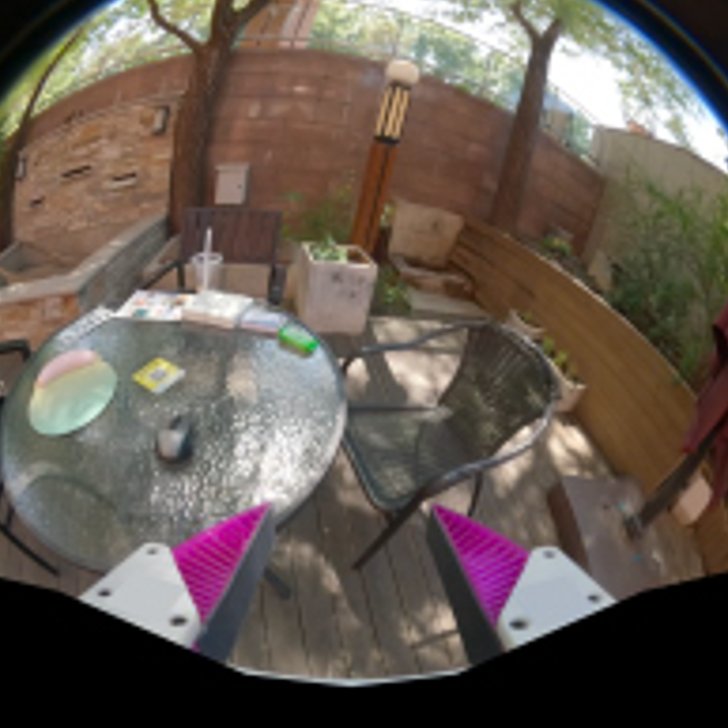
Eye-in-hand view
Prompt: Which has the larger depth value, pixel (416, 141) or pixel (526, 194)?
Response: pixel (526, 194)

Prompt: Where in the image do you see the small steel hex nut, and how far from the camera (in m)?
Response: not in view

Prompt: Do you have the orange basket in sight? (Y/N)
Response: N

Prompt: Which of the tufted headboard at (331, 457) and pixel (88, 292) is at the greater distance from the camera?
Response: not in this picture

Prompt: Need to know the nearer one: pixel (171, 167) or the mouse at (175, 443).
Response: mouse at (175, 443)

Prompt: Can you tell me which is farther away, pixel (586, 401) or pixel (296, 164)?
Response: pixel (296, 164)

